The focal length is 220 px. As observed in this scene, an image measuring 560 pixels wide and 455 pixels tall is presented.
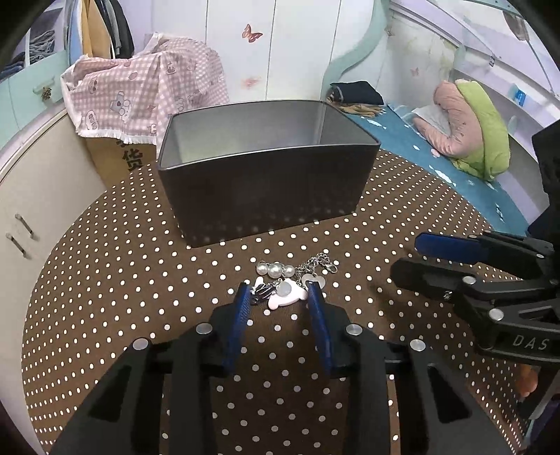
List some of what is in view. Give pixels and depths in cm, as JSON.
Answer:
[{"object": "dark open metal box", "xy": [258, 181], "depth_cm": 12.2}, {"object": "blue sheet", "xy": [437, 158], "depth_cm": 93.2}, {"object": "pink checked cloth", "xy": [146, 90], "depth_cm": 47.0}]

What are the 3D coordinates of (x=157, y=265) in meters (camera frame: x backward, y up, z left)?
(-0.137, -0.022, 0.088)

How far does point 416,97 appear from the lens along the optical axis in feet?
4.119

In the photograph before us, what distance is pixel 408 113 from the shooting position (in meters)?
1.170

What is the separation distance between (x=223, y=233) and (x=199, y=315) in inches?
2.29

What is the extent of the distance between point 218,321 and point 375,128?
1.263 m

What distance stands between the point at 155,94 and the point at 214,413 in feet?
2.533

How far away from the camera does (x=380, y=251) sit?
15.7 centimetres

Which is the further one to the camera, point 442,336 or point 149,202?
point 149,202

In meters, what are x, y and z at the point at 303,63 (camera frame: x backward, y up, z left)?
(-1.080, 1.112, -0.148)

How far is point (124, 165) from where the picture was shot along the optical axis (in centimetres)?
70.4

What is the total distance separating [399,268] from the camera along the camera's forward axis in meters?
0.110

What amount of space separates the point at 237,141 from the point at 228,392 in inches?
7.87

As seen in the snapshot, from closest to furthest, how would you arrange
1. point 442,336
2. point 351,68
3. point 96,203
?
point 442,336
point 96,203
point 351,68

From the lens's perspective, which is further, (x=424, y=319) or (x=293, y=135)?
(x=293, y=135)

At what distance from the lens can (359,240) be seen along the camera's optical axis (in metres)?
0.163

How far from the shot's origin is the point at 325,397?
0.093 m

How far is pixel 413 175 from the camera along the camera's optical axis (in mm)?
237
